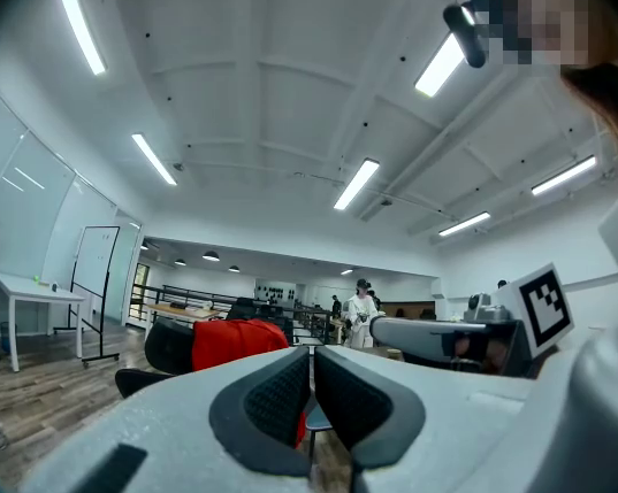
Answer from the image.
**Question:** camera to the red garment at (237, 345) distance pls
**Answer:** 1 foot

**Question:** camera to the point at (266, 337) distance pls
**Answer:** 1 foot

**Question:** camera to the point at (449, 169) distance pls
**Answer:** 9 feet

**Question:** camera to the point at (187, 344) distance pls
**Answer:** 1 foot

